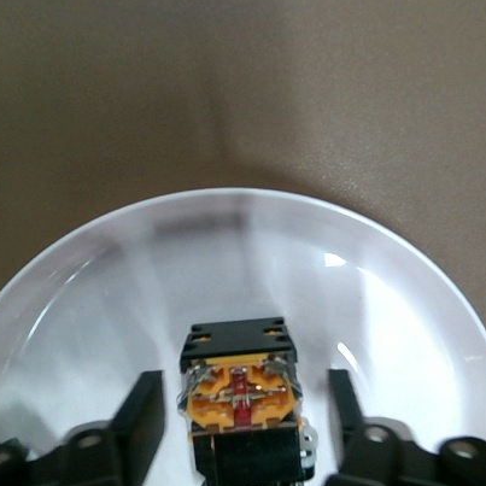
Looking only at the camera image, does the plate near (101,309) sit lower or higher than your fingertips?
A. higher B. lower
A
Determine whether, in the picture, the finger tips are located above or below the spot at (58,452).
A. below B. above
B
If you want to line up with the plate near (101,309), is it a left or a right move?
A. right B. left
B
